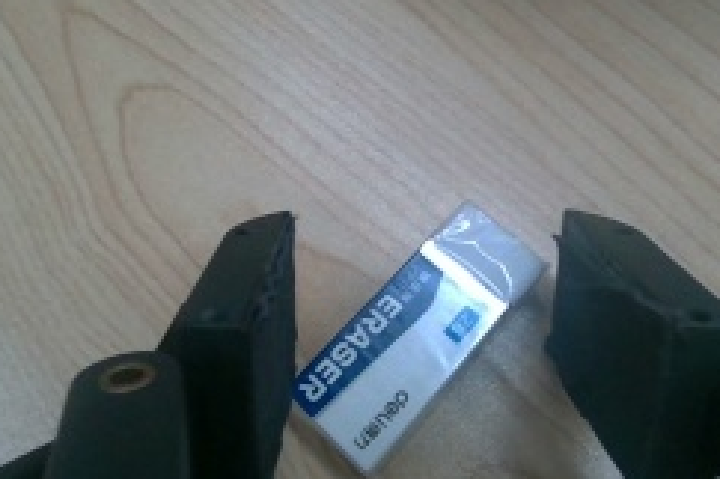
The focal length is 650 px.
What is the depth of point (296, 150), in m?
0.125
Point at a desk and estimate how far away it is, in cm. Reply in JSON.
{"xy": [10, 138], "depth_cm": 12.9}
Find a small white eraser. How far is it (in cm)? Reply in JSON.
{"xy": [418, 337], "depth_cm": 9.7}
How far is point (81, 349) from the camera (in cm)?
11.1
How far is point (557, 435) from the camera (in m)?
0.102
